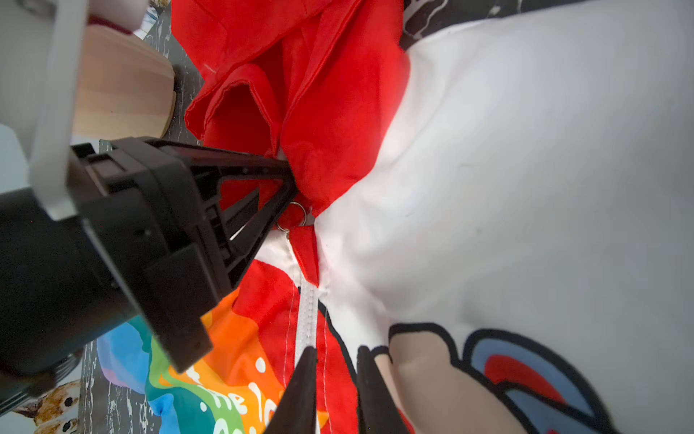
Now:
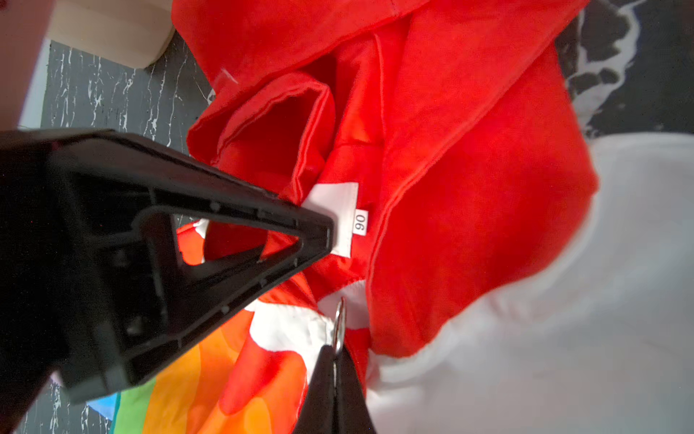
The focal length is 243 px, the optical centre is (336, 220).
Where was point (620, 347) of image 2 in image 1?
[455, 271]
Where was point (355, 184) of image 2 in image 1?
moved
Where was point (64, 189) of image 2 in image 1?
moved
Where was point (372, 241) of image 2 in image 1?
moved
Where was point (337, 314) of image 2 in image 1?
moved
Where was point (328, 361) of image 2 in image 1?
on the gripper
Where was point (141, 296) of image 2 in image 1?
moved
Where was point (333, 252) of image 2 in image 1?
moved
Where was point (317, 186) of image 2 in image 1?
moved
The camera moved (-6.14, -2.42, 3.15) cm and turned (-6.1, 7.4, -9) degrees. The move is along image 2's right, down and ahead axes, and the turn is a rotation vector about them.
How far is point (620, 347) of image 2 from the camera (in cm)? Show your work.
In image 1: (455, 271)
Lens distortion: small, but non-square pixels can throw off triangulation
Depth ≈ 8.2 cm
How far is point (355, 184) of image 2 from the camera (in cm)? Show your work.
In image 1: it moved, so can't triangulate
Depth ≈ 9.8 cm
